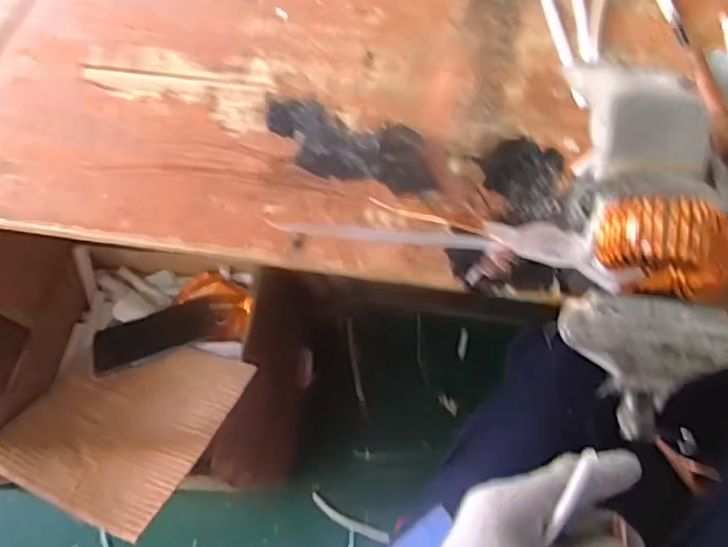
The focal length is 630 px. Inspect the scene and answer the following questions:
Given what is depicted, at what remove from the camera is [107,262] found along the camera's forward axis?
111.1cm

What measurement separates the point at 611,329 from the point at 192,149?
1.350 ft

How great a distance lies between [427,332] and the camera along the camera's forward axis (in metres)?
1.283

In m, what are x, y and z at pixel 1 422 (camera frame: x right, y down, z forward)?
(-0.485, 0.195, 1.021)

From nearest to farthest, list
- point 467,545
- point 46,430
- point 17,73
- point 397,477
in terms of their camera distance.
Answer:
point 467,545 → point 17,73 → point 46,430 → point 397,477

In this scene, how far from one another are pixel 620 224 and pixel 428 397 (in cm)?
93.1

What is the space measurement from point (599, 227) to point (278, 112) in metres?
0.353

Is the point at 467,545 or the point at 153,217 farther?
the point at 153,217

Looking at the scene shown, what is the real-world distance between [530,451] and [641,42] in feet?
1.349

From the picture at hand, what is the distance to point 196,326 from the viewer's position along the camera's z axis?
1087 mm

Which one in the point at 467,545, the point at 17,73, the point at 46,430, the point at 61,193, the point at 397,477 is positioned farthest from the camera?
the point at 397,477

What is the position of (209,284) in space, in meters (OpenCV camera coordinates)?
(-0.233, 0.010, 1.069)

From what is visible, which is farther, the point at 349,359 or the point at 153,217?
the point at 349,359

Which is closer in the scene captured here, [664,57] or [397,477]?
[664,57]

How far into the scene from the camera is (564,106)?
1.794ft

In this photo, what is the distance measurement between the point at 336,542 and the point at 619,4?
0.983 m

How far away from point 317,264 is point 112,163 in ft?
0.698

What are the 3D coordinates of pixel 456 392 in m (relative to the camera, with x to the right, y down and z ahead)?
(0.180, 0.219, 1.203)

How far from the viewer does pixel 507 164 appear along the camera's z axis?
54.0cm

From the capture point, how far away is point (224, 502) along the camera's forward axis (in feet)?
4.042

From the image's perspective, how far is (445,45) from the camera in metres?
0.590

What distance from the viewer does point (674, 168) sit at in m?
0.391

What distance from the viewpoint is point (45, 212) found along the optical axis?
596mm
